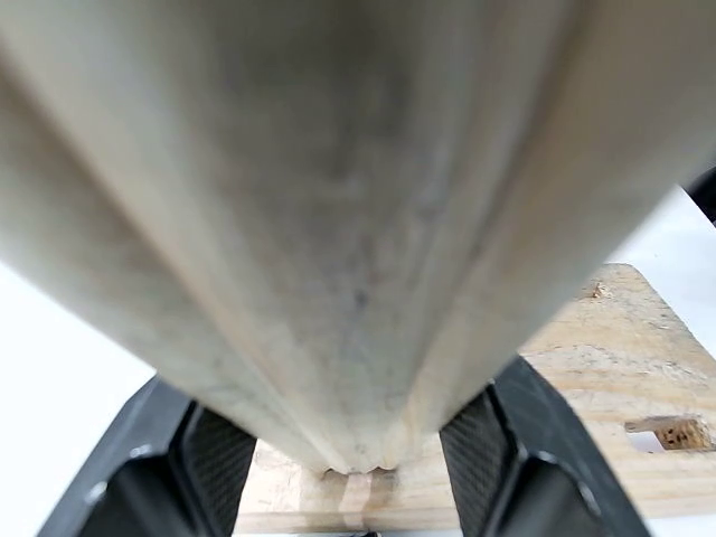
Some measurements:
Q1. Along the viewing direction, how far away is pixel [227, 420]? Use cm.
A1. 6.7

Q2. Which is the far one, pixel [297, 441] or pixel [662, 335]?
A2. pixel [662, 335]

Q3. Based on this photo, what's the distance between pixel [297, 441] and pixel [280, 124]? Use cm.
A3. 6.6

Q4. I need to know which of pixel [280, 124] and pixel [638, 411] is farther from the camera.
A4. pixel [638, 411]

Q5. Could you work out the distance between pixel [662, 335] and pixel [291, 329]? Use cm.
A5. 17.1

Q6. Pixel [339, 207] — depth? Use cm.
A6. 3.7

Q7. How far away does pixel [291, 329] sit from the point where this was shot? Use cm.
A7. 5.0

